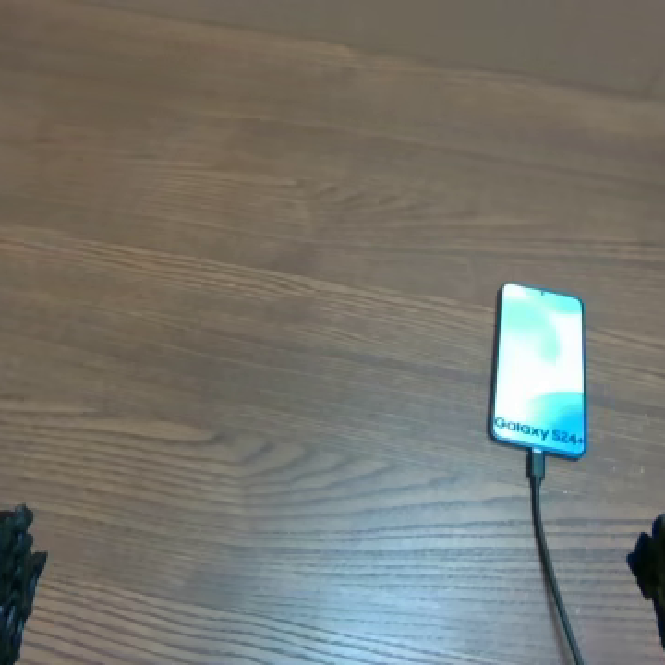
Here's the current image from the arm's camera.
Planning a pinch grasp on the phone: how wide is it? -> 7.7 cm
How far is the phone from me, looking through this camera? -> 49.8 cm
